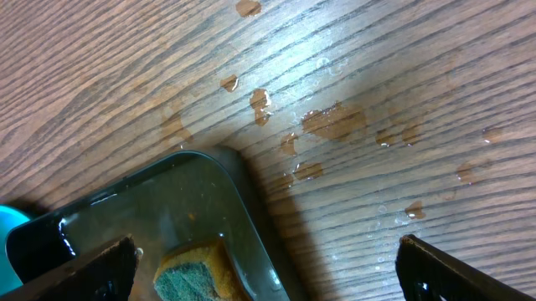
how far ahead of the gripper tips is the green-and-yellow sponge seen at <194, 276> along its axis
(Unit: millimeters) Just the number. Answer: 54
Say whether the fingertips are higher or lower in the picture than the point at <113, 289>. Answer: higher
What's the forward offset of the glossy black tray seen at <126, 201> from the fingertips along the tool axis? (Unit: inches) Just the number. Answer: 3.8
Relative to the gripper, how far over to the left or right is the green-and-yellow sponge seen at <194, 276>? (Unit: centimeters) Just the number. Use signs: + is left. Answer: +4.7
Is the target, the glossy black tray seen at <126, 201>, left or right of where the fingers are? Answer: left
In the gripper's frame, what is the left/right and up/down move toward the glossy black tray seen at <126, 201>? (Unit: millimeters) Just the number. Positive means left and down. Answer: +106, +49
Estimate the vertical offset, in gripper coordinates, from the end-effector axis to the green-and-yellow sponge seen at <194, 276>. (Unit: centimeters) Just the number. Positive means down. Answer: +7.8
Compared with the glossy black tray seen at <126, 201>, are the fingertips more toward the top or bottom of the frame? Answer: bottom
